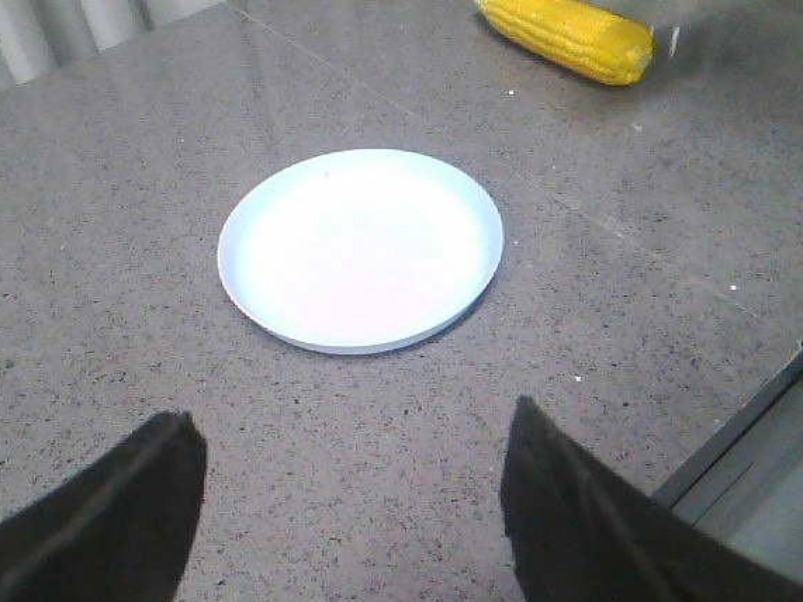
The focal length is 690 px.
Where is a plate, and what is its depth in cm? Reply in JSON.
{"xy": [357, 252], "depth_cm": 45.7}
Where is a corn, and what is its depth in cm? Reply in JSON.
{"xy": [608, 48], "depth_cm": 53.6}
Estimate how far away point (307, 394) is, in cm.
38.9
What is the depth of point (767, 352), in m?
0.38
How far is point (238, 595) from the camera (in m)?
0.32
